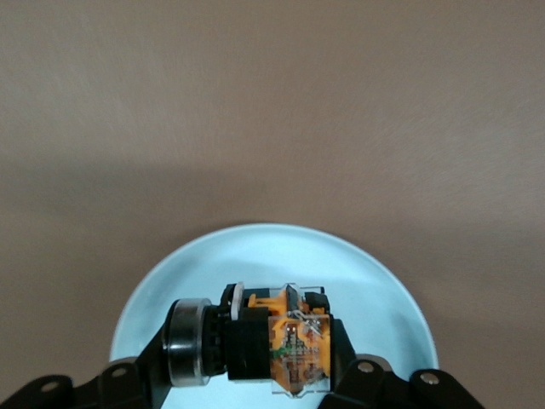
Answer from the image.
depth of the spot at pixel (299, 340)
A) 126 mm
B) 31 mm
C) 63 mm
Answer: A)
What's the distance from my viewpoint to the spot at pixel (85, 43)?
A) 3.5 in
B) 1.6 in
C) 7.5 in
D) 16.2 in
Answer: C)
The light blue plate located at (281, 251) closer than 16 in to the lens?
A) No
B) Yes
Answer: B)
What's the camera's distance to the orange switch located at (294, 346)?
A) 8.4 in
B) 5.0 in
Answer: B)
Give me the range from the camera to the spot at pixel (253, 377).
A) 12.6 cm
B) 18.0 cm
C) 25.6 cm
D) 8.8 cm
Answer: A)
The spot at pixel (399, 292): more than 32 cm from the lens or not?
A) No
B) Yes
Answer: A)
